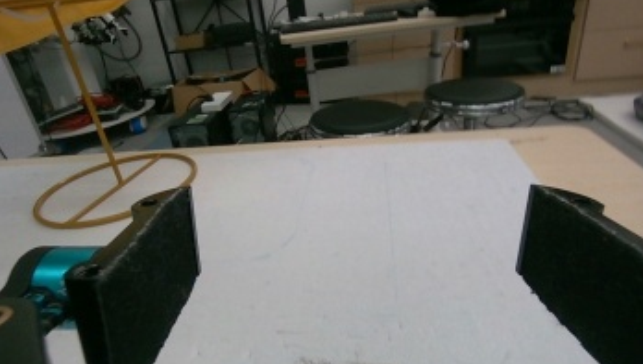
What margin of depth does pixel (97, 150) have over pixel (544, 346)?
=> approximately 88.9 inches
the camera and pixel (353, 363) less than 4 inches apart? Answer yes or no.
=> no
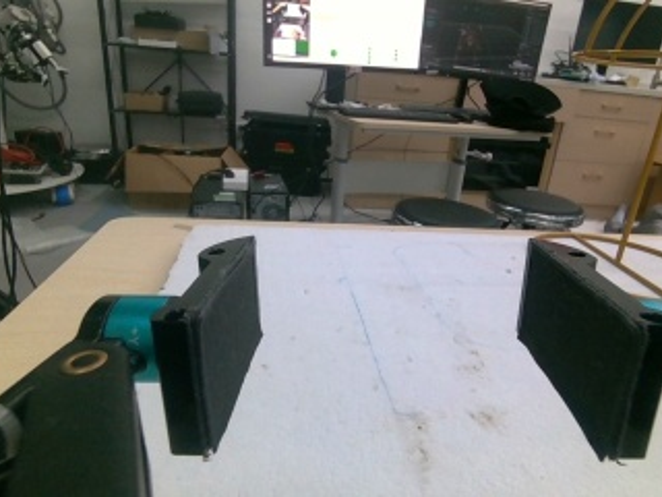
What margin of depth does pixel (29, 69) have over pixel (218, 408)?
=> approximately 86.6 inches
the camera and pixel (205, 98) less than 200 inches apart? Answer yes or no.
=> yes
